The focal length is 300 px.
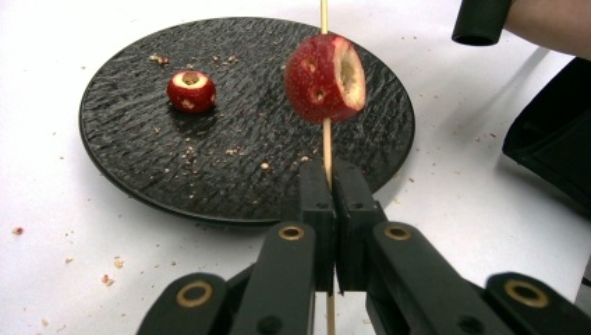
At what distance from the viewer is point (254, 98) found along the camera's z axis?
217 mm

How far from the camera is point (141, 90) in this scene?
0.20 meters

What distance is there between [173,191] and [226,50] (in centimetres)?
14.8

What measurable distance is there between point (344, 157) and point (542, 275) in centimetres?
11.9

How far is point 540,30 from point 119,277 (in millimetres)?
242

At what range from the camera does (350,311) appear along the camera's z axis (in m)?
0.13

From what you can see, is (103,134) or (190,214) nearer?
(190,214)

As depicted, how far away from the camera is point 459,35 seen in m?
0.17

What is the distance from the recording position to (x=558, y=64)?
31.2 cm

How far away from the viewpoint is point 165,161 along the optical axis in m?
0.16

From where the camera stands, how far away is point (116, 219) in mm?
154

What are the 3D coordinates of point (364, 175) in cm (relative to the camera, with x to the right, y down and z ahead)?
(3.7, 0.4, 16.5)

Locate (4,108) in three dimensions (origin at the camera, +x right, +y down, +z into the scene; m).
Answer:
(-0.192, -0.039, 0.199)

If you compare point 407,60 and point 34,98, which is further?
point 407,60

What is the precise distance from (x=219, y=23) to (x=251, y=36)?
3.1 centimetres

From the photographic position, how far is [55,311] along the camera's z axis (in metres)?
0.12

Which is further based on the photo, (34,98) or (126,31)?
(126,31)
